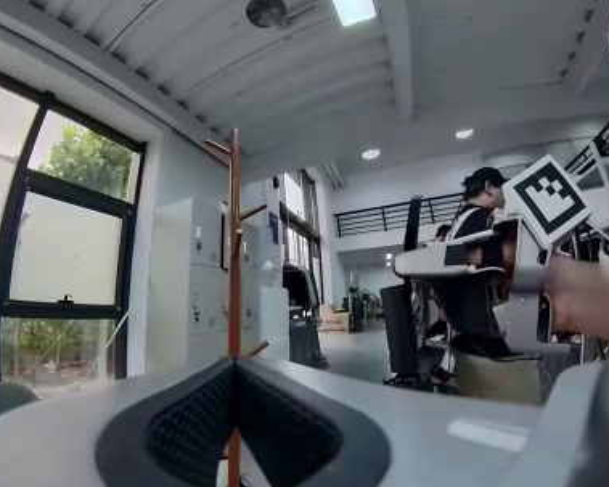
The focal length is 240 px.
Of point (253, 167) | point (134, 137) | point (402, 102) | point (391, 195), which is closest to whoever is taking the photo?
point (134, 137)

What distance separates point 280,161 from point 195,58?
1.549 meters

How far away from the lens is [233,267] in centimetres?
61.3

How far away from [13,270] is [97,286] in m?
0.604

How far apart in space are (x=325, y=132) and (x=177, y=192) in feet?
5.668

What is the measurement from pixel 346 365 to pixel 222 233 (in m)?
2.590

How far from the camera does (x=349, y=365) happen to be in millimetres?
3184

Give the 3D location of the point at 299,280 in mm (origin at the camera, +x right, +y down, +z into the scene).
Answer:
(-71, 626, 4130)

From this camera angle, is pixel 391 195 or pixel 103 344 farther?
pixel 391 195

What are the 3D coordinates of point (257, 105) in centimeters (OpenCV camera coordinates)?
(-39.0, -132.2, 209.8)

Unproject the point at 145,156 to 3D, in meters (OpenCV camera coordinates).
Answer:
(-1.390, -0.803, 1.788)

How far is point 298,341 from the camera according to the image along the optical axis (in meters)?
2.820

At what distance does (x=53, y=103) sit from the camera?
0.991 m

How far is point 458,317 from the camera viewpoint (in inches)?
9.33

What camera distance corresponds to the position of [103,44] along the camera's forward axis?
1.029m

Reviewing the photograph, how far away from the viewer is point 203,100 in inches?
74.14

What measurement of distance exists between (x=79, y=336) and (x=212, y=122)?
2.301m

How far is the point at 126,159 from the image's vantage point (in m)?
1.676

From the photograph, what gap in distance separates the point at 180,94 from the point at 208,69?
369mm

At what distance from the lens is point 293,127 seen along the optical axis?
8.354ft

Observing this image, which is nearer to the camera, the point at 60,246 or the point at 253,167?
the point at 60,246

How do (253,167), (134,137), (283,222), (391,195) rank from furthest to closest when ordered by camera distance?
(391,195), (283,222), (253,167), (134,137)

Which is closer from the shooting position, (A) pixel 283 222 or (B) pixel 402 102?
(B) pixel 402 102
